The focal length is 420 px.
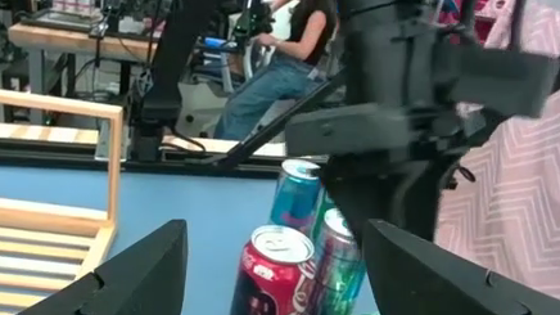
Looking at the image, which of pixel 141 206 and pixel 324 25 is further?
pixel 324 25

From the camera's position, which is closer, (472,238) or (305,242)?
(305,242)

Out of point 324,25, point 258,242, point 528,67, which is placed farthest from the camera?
point 324,25

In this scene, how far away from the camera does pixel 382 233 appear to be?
0.324 feet

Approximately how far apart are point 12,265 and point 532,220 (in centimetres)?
190.7

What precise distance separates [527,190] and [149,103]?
5.628 feet

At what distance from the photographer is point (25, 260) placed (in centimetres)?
42.6

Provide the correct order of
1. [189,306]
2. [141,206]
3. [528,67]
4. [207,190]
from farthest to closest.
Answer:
[207,190]
[141,206]
[189,306]
[528,67]

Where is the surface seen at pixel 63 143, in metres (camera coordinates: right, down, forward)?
(-0.367, -0.024, 0.669)

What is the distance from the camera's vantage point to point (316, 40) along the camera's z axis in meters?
2.026

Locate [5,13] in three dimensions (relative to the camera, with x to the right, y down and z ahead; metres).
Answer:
(-2.145, -1.129, 3.042)

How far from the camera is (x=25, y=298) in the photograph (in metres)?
0.379

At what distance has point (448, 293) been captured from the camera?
73mm

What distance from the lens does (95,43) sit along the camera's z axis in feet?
5.222

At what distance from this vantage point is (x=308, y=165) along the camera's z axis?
0.490m

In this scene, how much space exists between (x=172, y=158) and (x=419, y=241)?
663mm

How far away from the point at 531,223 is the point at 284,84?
1213mm

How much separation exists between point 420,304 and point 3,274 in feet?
1.505

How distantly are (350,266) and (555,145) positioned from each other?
1.664 m

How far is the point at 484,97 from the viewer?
24.2 cm

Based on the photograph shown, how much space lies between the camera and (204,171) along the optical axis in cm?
71.3

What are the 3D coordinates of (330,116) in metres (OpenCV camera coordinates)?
(0.024, -0.020, 0.210)

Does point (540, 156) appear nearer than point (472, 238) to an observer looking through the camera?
Yes
